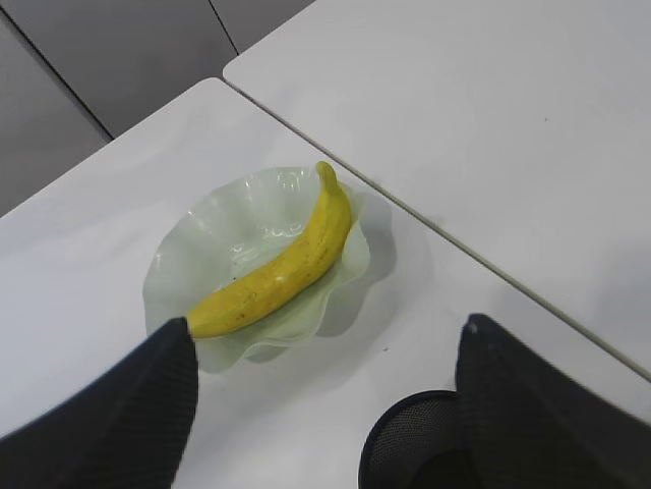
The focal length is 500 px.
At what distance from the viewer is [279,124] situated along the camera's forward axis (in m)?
0.675

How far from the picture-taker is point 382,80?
26.00 inches

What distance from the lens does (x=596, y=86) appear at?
1.706ft

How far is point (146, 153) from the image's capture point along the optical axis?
748mm

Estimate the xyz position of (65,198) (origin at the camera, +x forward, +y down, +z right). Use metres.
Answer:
(0.748, -0.040, -0.390)

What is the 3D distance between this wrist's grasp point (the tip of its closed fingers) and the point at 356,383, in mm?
299

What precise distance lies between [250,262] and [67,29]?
0.973 meters

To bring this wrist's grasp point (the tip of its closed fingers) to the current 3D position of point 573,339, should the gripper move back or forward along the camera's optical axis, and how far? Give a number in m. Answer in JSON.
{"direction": "forward", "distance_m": 0.247}

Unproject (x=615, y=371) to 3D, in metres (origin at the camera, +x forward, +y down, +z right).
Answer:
(0.345, 0.100, 0.197)

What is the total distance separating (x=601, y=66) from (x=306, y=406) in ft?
1.507

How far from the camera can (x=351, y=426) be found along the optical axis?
1.251 ft

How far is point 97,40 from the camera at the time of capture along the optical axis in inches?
48.16

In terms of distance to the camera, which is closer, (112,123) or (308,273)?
(308,273)

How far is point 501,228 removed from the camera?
0.451m

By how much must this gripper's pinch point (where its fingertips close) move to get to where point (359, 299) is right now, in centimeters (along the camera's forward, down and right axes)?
(33.2, 4.2, 3.0)

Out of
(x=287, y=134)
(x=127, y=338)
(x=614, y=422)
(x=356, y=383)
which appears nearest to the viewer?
(x=614, y=422)

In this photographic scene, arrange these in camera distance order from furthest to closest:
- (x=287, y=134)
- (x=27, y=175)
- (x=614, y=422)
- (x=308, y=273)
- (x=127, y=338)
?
(x=27, y=175), (x=287, y=134), (x=127, y=338), (x=308, y=273), (x=614, y=422)

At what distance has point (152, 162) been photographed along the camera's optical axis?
2.382ft

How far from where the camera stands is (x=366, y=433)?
1.227 feet

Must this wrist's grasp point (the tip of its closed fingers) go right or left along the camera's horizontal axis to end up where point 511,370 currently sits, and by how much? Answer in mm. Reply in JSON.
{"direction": "right", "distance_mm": 34}

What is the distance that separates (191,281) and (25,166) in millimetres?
1013

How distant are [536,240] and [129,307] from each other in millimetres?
420

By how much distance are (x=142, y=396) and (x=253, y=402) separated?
0.355 metres

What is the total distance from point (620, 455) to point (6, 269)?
0.777 metres

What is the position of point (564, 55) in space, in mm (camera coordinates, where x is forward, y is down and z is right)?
(568, -191, 266)

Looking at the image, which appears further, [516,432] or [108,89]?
[108,89]

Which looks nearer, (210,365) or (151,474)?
(151,474)
